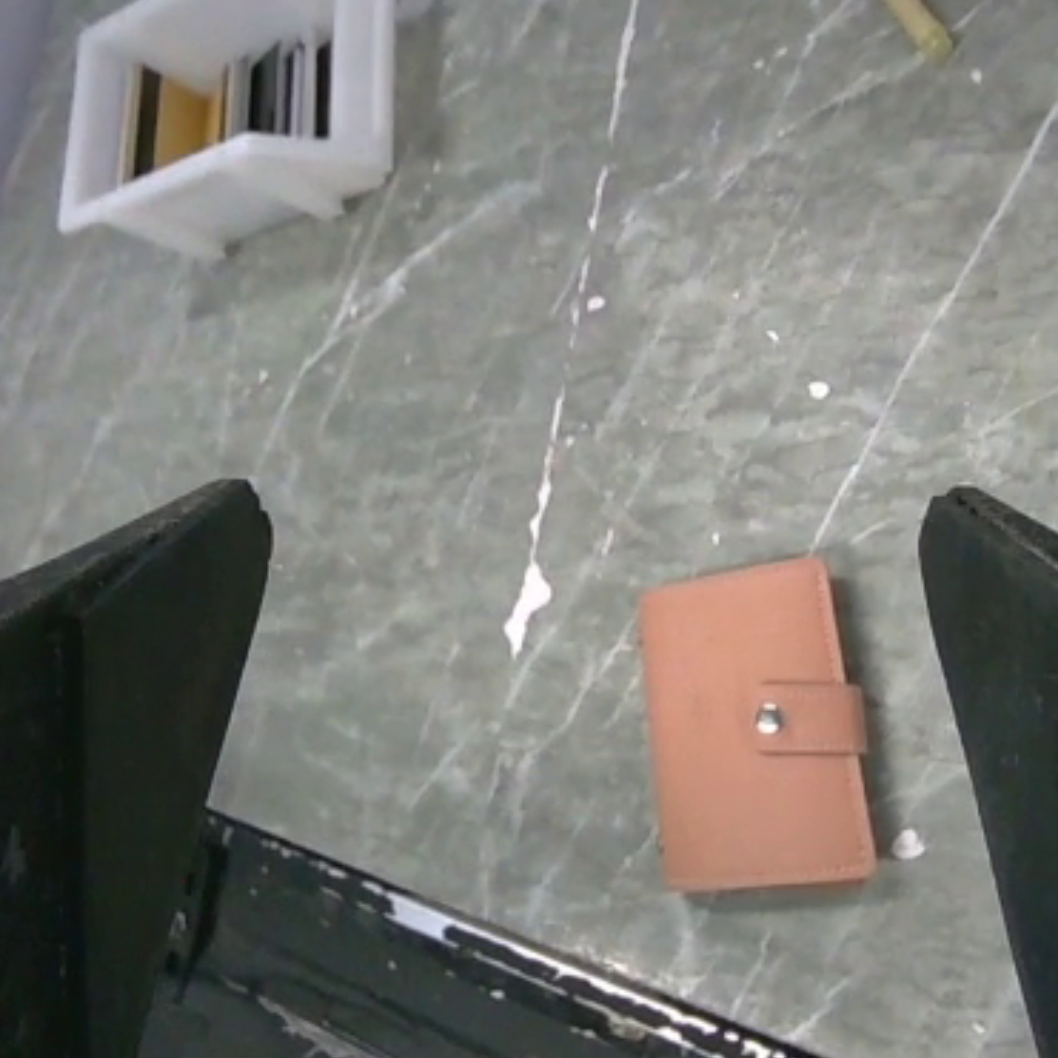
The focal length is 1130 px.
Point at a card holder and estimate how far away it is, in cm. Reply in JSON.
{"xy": [757, 711], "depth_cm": 38.2}
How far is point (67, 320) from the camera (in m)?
0.691
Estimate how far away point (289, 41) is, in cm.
60.9
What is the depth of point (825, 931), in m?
0.372
